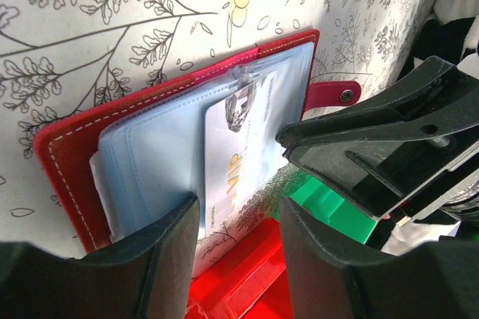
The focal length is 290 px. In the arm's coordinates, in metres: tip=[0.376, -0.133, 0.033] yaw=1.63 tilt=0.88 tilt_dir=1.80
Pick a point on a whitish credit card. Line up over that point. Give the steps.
Whitish credit card: pixel (239, 159)
Spot straight below the gripper: (222, 187)
Gap right in the image ≈ 0.015 m
Gap up in the image ≈ 0.009 m
Image right, in the arm's axes = (cos(yaw), sin(yaw)) = (cos(1.63), sin(1.63)) = (-0.059, 0.998)
Image up, in the arm's axes = (-sin(yaw), cos(yaw)) = (-0.998, -0.059)
Move = gap right × image right + gap up × image up = 0.015 × (-0.059, 0.998) + 0.009 × (-0.998, -0.059) = (-0.010, 0.014) m
New position = tip + move = (0.376, -0.133) + (-0.010, 0.014) = (0.366, -0.119) m
Distance to move = √((-0.010)² + 0.014²) = 0.017 m
Already lined up (within 0.02 m)? 0.017 < 0.02, so yes
